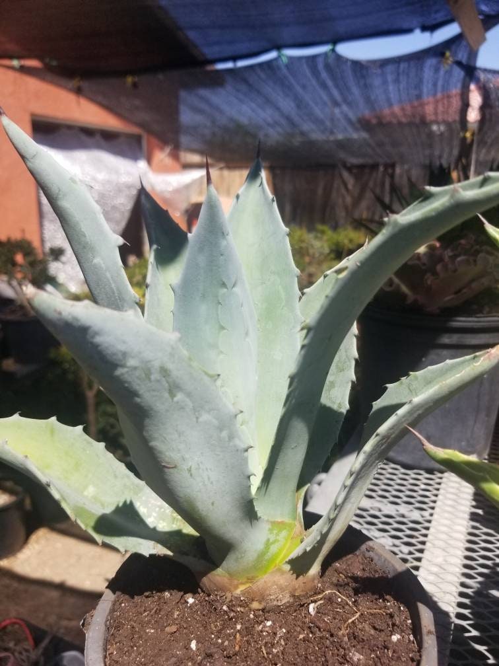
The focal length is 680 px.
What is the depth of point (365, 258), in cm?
48.3
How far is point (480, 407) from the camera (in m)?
0.69
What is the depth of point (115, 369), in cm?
48.3
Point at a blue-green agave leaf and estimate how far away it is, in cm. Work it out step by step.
Pixel: (268, 298)
Edges: (257, 159), (263, 468)
Apparent size = sqrt((263 - 257)**2 + (468 - 159)**2) = 309 px
Physical size ~ 25.0 cm
Depth = focal length * physical size / apparent size = 680 * 25.0 / 309 = 55.0 cm
